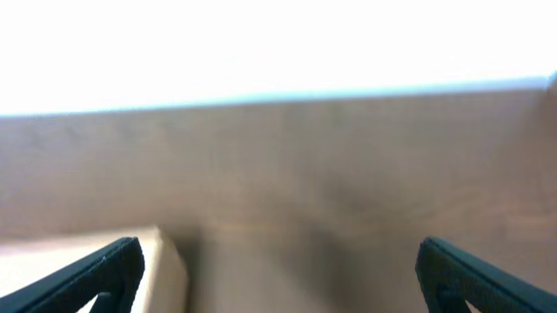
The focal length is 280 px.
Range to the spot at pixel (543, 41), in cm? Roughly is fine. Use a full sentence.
The z-distance from the camera to the spot at pixel (543, 41) is 54 cm.

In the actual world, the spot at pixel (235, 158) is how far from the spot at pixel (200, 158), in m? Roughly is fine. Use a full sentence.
The direct distance between the spot at pixel (235, 158) and the spot at pixel (200, 158) works out to 0.07 m.

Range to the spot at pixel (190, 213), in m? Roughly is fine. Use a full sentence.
The camera sees the spot at pixel (190, 213) at a depth of 0.44 m.

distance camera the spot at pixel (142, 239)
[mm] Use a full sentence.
The spot at pixel (142, 239) has a depth from the camera of 296 mm.

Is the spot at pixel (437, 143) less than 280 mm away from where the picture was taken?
No

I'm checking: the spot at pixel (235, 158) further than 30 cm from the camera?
Yes

